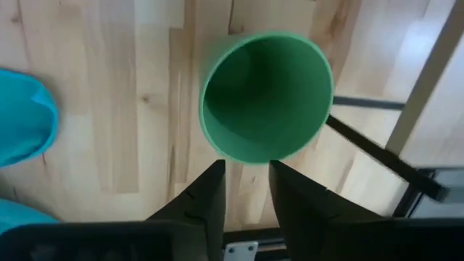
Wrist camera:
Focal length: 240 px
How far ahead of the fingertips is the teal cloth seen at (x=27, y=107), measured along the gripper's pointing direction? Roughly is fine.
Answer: About 11 centimeters
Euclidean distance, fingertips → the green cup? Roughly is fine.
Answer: About 13 centimeters
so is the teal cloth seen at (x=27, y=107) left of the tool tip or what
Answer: Yes
